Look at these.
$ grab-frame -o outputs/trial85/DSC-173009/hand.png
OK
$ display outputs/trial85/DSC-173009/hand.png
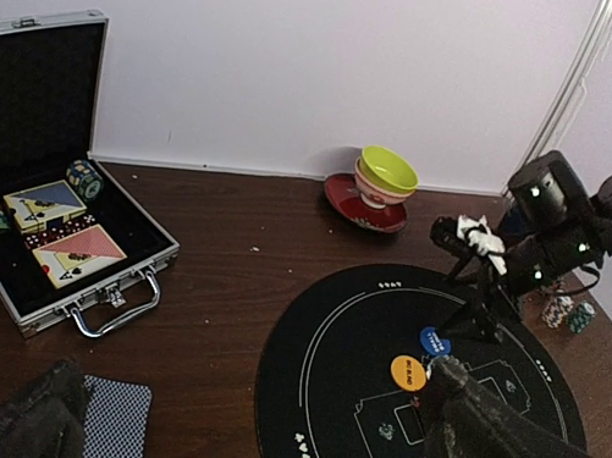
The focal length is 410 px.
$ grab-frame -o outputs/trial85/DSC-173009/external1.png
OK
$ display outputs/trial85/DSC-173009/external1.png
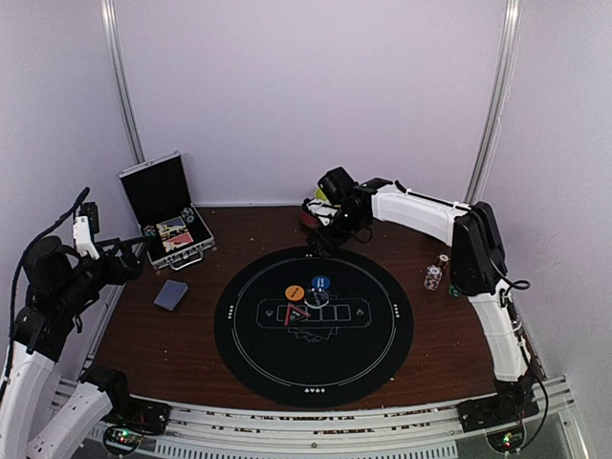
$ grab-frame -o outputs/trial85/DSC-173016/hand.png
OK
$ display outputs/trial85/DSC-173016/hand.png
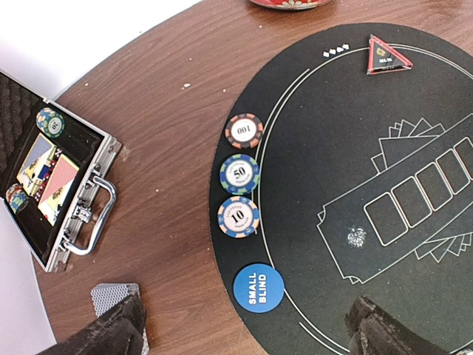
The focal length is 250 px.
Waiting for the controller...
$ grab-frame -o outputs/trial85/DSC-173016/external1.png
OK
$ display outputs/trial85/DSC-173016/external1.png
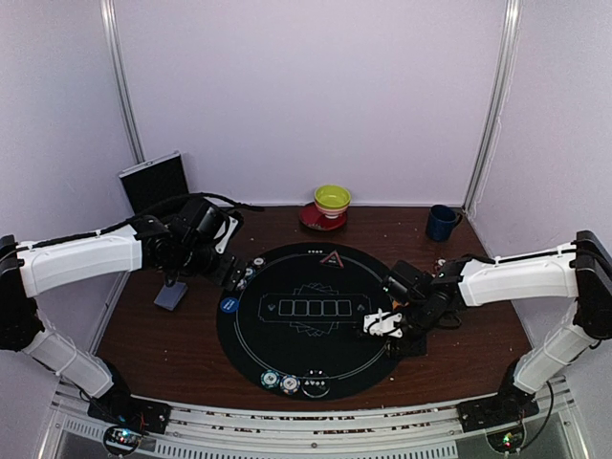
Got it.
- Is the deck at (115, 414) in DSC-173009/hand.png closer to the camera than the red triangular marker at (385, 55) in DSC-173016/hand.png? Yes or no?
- no
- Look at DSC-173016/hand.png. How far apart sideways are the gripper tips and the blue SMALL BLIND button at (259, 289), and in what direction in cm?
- 1.4 cm right
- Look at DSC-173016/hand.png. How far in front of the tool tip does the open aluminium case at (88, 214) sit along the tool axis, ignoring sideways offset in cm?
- 16.1 cm
